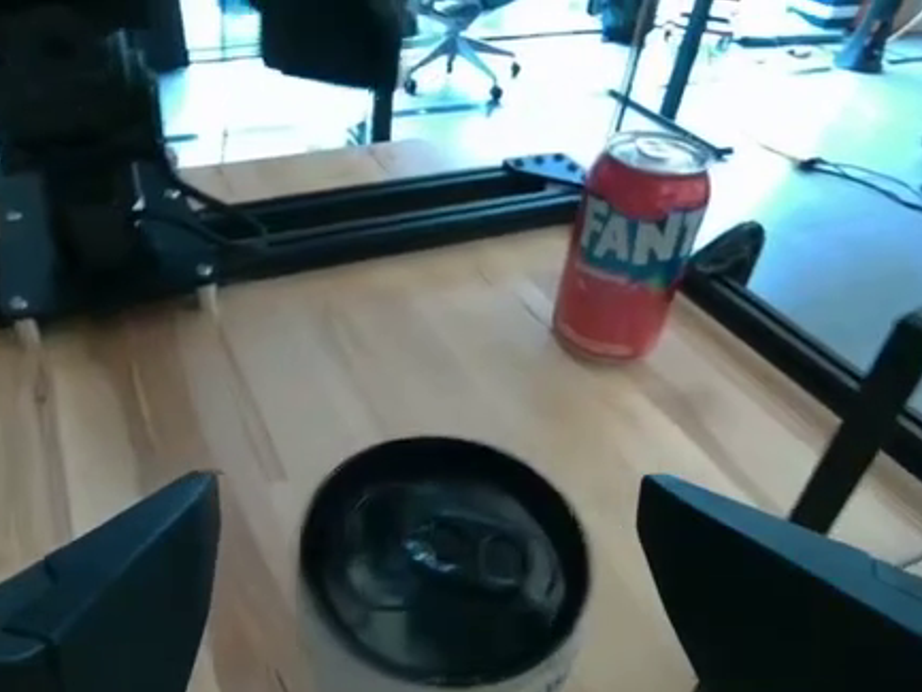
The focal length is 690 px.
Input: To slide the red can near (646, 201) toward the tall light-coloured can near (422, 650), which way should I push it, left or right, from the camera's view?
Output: Left
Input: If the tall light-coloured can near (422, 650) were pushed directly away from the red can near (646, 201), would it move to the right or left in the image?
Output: Left
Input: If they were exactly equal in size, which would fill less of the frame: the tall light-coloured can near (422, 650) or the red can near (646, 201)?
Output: The red can
